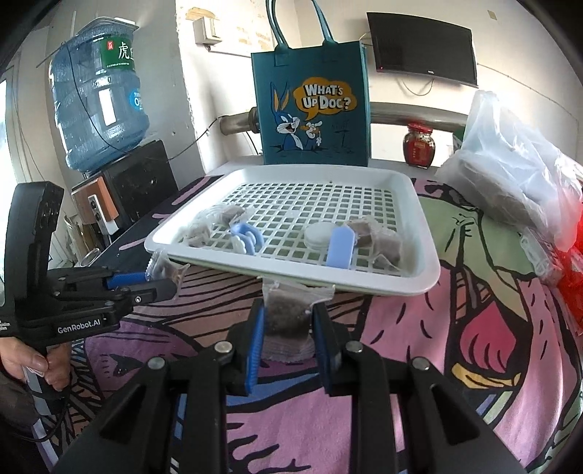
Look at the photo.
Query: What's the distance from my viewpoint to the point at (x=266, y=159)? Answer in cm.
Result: Its depth is about 52.4 cm.
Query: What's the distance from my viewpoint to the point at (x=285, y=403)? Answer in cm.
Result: Its depth is about 12.0 cm.
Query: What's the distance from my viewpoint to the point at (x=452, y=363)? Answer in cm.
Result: Its depth is about 11.5 cm.
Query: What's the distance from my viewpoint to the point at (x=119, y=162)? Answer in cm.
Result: Its depth is about 38.3 cm.
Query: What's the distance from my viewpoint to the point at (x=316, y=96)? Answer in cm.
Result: Its depth is about 41.2 cm.
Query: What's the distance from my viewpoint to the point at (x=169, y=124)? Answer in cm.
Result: Its depth is about 50.1 cm.
